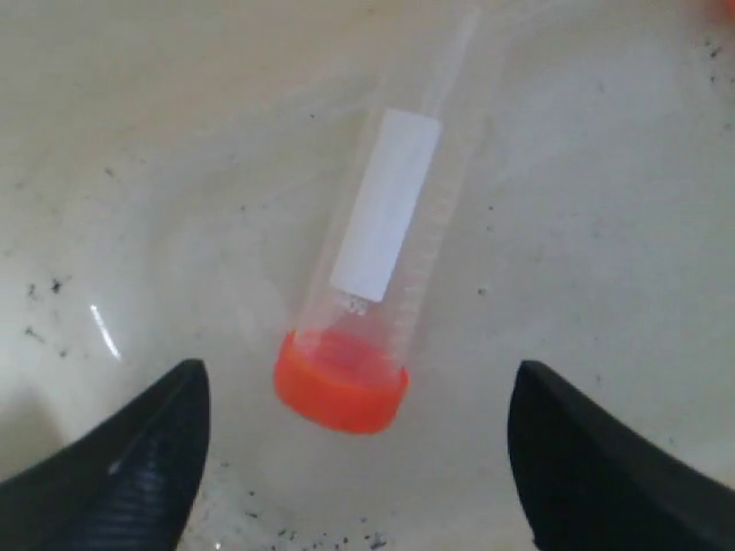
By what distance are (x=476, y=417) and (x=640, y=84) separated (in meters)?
0.100

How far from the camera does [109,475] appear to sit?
75 mm

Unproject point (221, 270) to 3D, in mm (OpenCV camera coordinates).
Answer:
(-42, 5, 165)

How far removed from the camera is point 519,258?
0.155m

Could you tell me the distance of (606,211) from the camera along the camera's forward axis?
0.494 feet

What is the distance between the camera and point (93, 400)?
0.533ft

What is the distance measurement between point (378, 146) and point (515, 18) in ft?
0.152

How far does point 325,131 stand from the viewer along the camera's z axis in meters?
0.153

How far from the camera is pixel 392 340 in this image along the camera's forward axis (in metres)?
0.164

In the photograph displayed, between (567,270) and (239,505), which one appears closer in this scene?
(567,270)

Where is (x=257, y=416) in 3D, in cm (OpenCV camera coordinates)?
(-3.3, 5.0, 17.3)

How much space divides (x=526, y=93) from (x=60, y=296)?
13.9cm

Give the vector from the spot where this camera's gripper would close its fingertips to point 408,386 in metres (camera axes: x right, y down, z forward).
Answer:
(0.013, 0.007, 0.043)

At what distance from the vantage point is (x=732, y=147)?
5.67 inches

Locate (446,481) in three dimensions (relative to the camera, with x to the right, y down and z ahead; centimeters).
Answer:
(2.4, 6.9, 17.2)

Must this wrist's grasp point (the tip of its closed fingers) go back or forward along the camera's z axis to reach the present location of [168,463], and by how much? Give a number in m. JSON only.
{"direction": "back", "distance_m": 0.024}

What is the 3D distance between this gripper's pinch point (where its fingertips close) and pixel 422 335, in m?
0.046

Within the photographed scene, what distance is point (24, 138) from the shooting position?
15.5 cm

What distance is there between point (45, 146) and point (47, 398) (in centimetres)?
6.7

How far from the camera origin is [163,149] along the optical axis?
15.6 cm

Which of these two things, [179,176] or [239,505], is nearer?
[179,176]

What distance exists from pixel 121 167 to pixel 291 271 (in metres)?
0.055

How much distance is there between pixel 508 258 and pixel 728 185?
58 mm

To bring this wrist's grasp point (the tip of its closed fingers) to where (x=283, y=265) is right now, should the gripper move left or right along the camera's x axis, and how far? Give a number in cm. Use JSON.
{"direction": "left", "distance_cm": 2.3}
